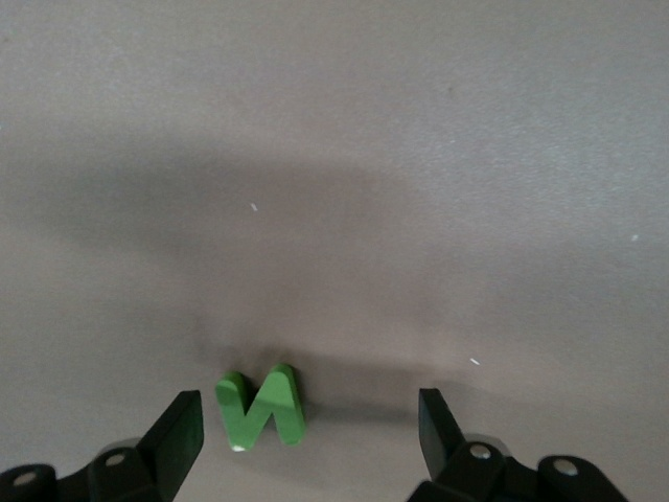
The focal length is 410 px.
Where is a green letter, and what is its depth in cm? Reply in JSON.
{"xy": [277, 397], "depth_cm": 15.5}
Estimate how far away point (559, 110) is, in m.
0.138
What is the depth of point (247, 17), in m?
0.138
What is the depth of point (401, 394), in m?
0.160
